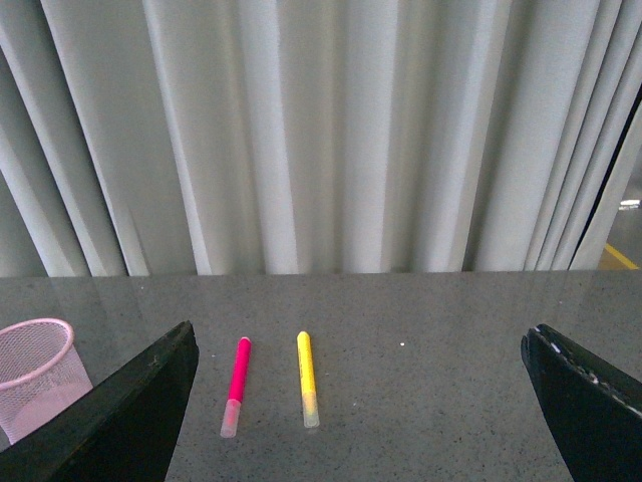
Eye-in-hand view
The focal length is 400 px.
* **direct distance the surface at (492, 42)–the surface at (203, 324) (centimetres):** 52.0
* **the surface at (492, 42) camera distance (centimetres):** 47.7
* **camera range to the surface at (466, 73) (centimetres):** 51.5
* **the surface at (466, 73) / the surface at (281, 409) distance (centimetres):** 46.9
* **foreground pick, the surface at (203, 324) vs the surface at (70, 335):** surface at (70, 335)
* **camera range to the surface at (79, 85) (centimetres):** 49.6
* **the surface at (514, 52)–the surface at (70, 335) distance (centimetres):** 62.6
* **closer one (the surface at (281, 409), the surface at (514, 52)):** surface at (281, 409)
